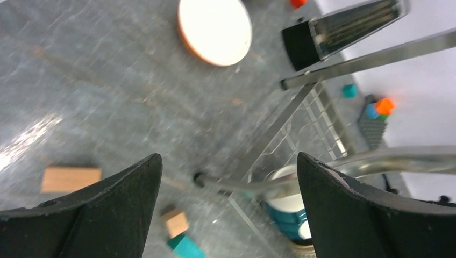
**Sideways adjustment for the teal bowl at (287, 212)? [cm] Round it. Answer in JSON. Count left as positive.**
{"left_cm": -8}

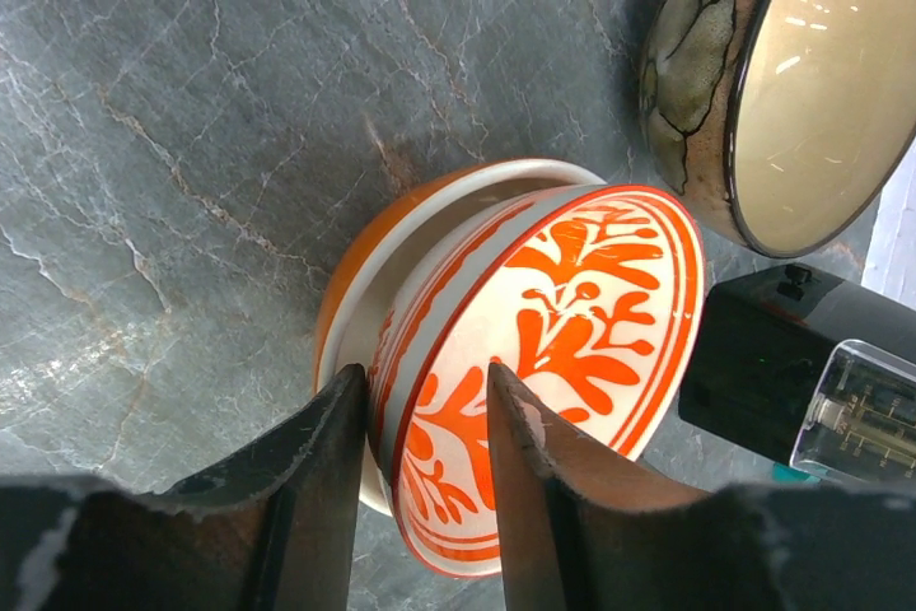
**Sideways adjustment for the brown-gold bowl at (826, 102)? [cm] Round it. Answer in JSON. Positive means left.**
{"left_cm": -16}

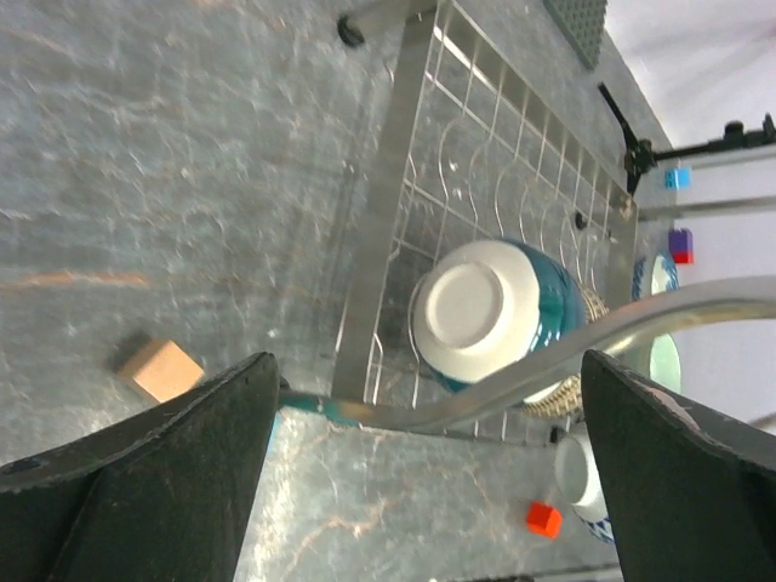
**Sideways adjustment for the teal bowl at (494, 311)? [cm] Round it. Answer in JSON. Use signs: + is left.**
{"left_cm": -4}

